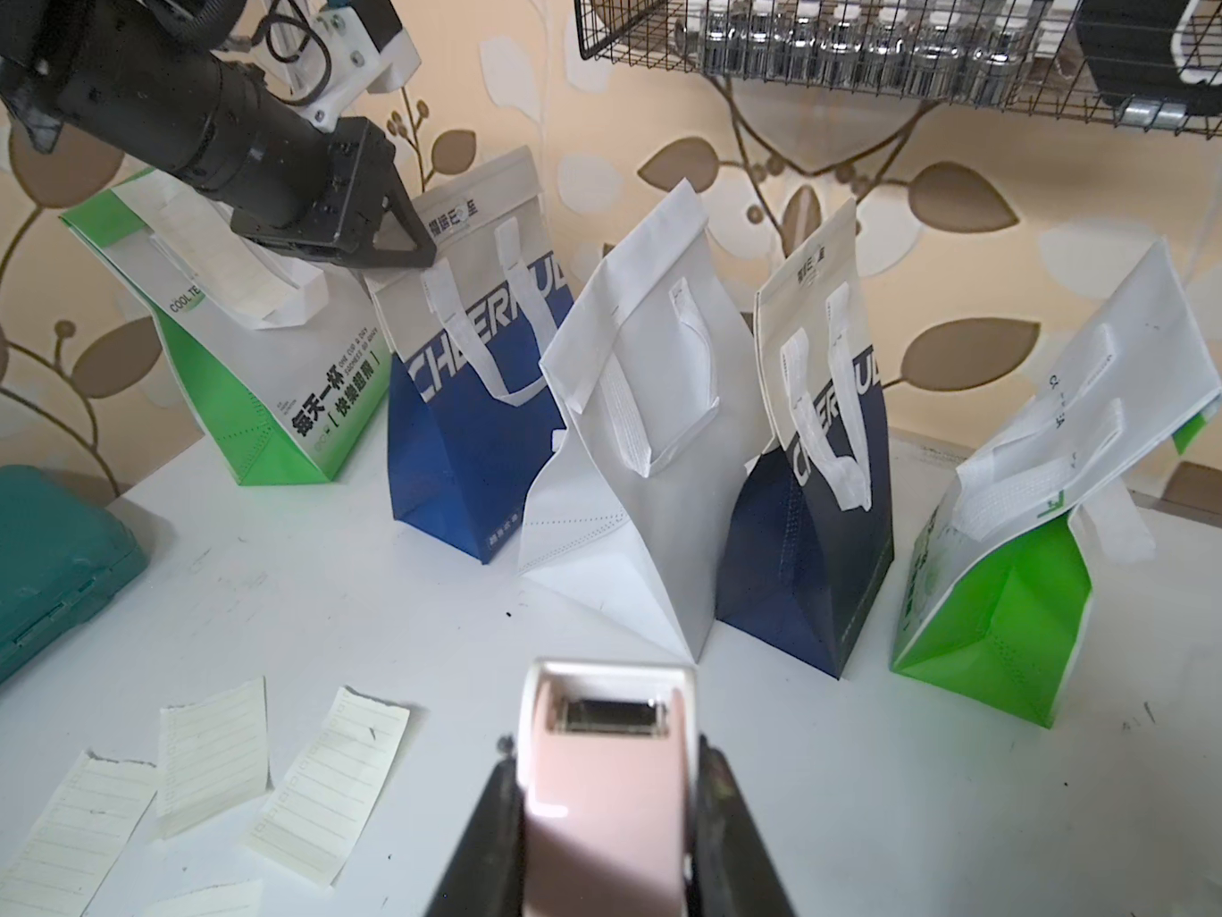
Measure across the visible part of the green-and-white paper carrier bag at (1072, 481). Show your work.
Actual size: about 26.4 cm
Opposite edges: (949, 689), (1185, 294)
Apparent size = sqrt((1185 - 949)^2 + (689 - 294)^2) = 460 px
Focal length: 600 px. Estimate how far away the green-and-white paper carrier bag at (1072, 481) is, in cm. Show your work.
Distance = focal length * actual size / apparent size = 600 * 26.4 / 460 = 34.4 cm
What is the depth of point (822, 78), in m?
0.350
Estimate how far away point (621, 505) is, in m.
0.366
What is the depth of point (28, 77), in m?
0.240
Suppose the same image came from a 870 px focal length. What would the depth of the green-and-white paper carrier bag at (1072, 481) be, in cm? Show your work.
Distance = focal length * actual size / apparent size = 870 * 26.4 / 460 = 49.9 cm
